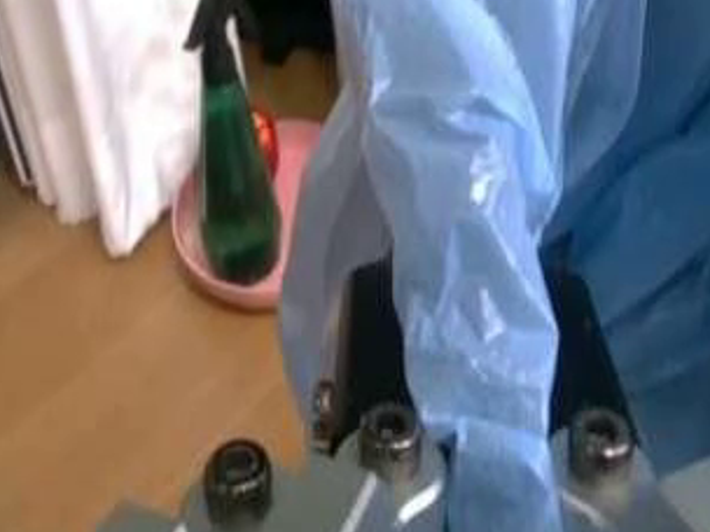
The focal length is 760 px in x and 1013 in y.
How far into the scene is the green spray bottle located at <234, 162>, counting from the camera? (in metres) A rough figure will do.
0.68
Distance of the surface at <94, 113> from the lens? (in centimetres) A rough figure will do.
70
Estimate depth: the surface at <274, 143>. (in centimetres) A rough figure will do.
78
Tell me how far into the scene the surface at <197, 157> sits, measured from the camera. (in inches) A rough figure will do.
31
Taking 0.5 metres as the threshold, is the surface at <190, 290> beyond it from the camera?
yes
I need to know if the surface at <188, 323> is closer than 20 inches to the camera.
no
